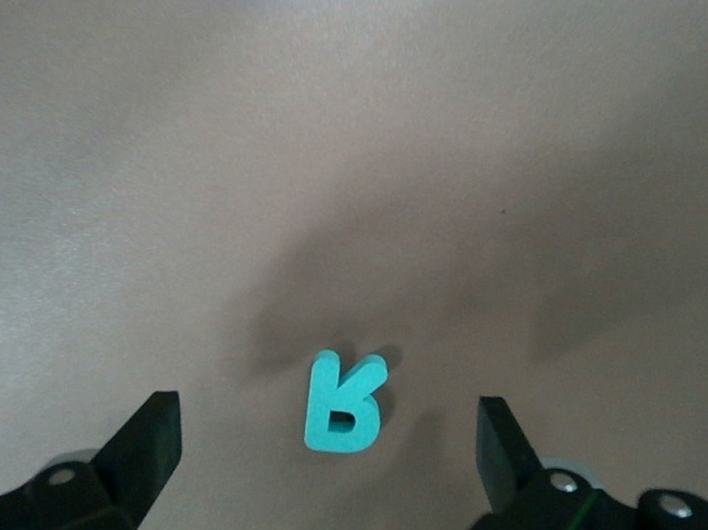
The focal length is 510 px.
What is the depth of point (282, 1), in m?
0.155
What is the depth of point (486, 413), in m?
0.138
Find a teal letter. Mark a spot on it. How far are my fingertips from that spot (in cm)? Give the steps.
Where the fingertips would meet: pixel (329, 420), depth ≈ 16.4 cm
Teal letter: pixel (343, 404), depth ≈ 17.0 cm
Ahead = object depth − fingertip depth = 17.0 − 16.4 = 0.6 cm
Right of the fingertips ≈ 0.4 cm
Down from the fingertips ≈ -0.3 cm
Total distance = √(ahead² + right² + down²) = √(0.6² + 0.4² + (-0.3)²) = 0.8 cm
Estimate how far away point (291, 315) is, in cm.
17.1
